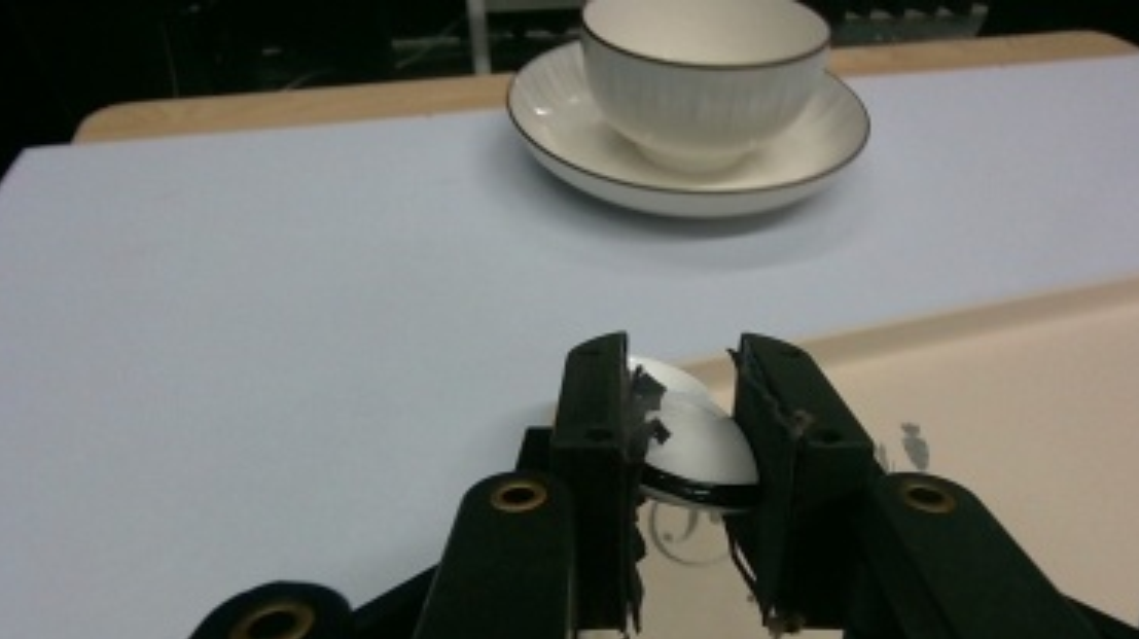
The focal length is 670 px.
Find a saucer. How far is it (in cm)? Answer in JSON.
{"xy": [810, 143], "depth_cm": 34.7}
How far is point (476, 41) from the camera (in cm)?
163.4
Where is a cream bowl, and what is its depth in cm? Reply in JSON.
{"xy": [705, 69], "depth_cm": 26.6}
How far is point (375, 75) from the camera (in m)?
1.841
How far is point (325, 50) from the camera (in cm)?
186.3
